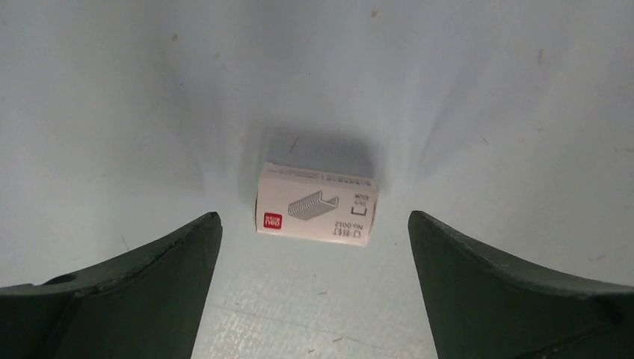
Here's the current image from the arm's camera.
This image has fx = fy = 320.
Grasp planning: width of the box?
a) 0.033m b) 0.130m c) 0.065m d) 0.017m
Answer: a
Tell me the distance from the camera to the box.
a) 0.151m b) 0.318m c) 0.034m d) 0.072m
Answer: a
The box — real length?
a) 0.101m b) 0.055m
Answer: b
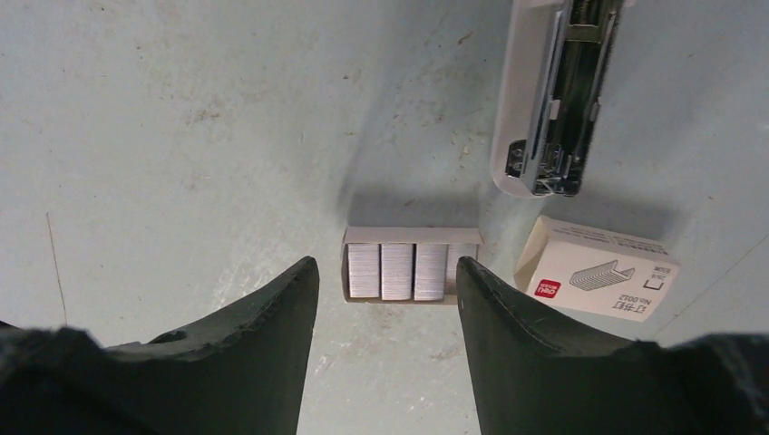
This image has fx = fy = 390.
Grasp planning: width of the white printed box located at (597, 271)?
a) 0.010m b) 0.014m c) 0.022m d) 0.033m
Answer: d
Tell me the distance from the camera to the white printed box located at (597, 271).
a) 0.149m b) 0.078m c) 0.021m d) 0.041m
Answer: a
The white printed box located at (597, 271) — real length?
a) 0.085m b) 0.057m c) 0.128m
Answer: b
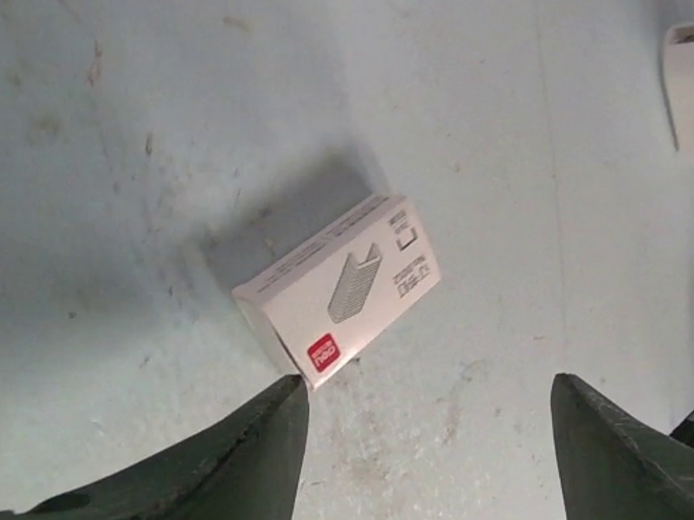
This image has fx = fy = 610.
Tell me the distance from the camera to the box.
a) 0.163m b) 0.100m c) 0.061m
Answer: a
